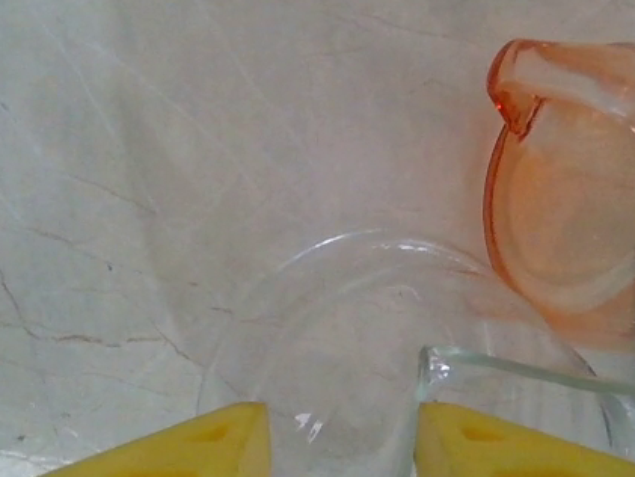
Q: Estimate the distance between the camera and the spot at pixel (326, 396).
A: 7.3 inches
Q: How far away from the viewer does the spot at pixel (376, 80) sit?
A: 7.0 inches
Q: Measure the straight-line distance from the spot at pixel (468, 429) to the spot at pixel (98, 310).
A: 4.6 inches
